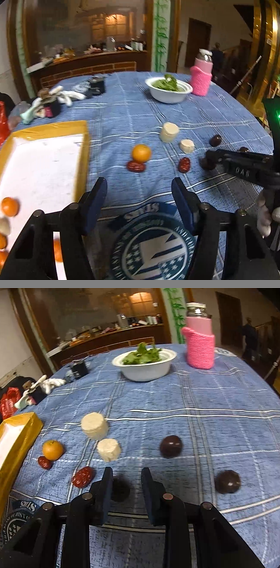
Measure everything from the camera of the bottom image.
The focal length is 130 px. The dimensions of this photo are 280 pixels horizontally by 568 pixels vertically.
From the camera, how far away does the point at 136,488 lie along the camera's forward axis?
132 millimetres

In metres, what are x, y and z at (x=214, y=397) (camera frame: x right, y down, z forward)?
(0.143, -0.059, 0.217)

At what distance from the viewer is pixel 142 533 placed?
0.097 meters

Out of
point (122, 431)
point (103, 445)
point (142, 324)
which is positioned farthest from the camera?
point (142, 324)

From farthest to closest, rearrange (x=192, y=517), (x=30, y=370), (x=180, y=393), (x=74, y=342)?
(x=30, y=370), (x=74, y=342), (x=180, y=393), (x=192, y=517)

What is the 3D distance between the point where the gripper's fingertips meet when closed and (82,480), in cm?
5.7

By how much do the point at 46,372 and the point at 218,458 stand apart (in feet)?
6.153

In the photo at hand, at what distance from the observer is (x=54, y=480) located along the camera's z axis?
14.8cm

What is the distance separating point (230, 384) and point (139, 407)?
22.0 cm

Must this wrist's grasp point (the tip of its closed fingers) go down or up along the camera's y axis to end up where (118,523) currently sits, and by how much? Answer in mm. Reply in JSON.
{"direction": "down", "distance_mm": 51}

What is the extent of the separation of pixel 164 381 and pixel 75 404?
0.663 ft

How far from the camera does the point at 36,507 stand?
0.112 metres

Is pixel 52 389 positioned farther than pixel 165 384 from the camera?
Yes

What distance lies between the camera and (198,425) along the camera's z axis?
0.588 ft

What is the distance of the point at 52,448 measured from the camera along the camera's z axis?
16.3cm

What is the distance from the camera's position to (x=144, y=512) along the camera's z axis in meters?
0.113

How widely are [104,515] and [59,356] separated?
1501 millimetres

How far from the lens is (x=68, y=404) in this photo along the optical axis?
0.282 m

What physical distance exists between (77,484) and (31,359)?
197.8 centimetres

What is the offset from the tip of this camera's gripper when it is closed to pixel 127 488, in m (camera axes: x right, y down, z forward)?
(0.000, 0.021, 0.008)

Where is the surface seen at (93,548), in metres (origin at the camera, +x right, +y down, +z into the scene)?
(-0.044, 0.123, 0.087)

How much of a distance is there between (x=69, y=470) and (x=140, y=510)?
0.361 feet

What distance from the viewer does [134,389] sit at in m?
0.268

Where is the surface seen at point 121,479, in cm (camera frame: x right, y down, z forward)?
(-2.1, 5.8, 14.2)

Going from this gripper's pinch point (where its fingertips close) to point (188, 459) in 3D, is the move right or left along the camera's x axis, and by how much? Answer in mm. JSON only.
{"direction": "right", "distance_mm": 71}

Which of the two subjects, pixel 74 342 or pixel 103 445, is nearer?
pixel 103 445

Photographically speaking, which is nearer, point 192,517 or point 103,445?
point 192,517
